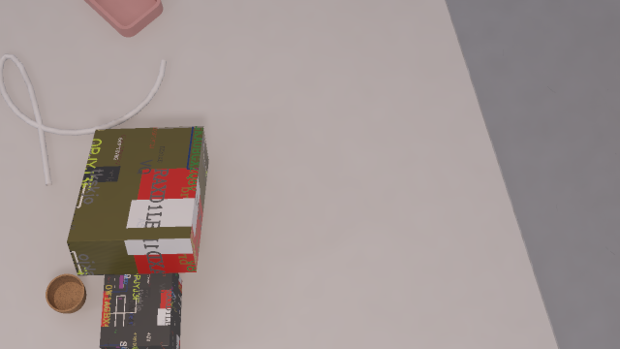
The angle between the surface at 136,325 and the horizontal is 0 degrees.
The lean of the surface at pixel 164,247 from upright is 23 degrees.
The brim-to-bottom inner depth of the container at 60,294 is 0.015 m.
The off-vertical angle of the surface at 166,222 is 67 degrees.
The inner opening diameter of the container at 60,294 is 0.033 m.
